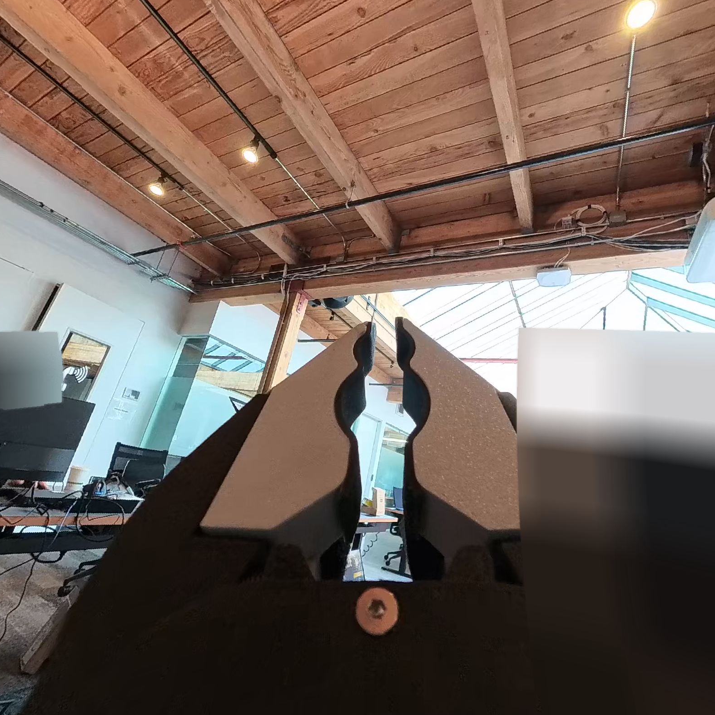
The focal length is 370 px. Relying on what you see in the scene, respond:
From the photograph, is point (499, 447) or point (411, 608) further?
point (499, 447)

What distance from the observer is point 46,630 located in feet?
6.279

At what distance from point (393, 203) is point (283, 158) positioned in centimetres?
99.8

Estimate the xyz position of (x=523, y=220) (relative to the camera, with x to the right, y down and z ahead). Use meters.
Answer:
(1.311, -1.069, 2.733)

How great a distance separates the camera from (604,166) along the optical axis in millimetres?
2433

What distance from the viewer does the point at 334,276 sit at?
3923 millimetres

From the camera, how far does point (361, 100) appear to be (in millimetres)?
2467

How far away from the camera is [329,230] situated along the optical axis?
3.929 m

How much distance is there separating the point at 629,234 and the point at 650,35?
1.143 m

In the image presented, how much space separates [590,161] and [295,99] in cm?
205.1

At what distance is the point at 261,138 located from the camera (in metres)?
2.927

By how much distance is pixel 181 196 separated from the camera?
12.908ft

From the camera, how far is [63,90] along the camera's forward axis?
9.871ft

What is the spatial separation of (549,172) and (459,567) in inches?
127.89

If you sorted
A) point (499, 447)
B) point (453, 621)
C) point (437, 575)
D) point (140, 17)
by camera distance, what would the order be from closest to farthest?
point (453, 621)
point (499, 447)
point (437, 575)
point (140, 17)

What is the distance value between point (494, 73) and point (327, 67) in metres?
1.076

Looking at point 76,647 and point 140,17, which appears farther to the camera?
point 140,17

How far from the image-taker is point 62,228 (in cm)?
406.7

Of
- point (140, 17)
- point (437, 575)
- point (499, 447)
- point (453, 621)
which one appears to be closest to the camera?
point (453, 621)

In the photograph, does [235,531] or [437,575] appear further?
[437,575]

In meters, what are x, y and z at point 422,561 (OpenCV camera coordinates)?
(0.075, 0.222, 0.396)

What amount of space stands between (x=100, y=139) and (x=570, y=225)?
4.089 meters

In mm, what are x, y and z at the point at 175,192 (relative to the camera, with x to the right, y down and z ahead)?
(-1813, -1687, 3911)
